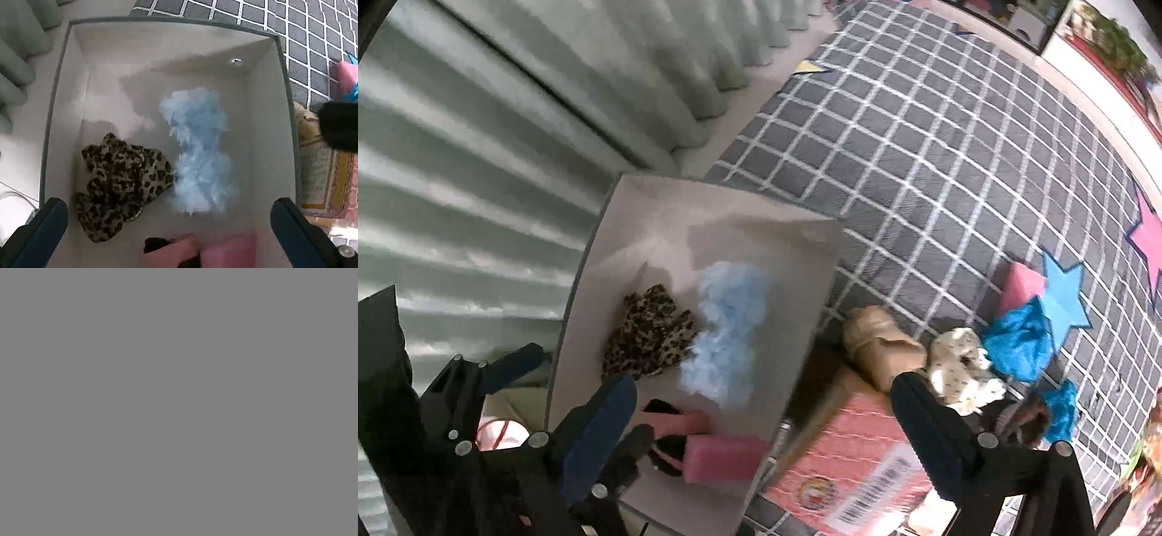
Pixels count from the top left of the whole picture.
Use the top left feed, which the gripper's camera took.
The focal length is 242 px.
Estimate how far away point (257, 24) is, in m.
0.333
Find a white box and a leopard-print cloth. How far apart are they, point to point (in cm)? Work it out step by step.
White box: pixel (167, 23), depth: about 20.7 cm
Leopard-print cloth: pixel (120, 182), depth: about 22.0 cm
Gap across the image: about 15.4 cm
Depth gap = 22.0 - 20.7 = 1.3 cm
Total distance = sqrt(gap across the image^2 + depth gap^2) = sqrt(15.4^2 + 1.3^2) = 15.5 cm
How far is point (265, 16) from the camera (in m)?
0.339
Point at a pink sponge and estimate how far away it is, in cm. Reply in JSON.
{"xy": [230, 260], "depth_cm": 20.0}
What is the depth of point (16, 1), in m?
0.559
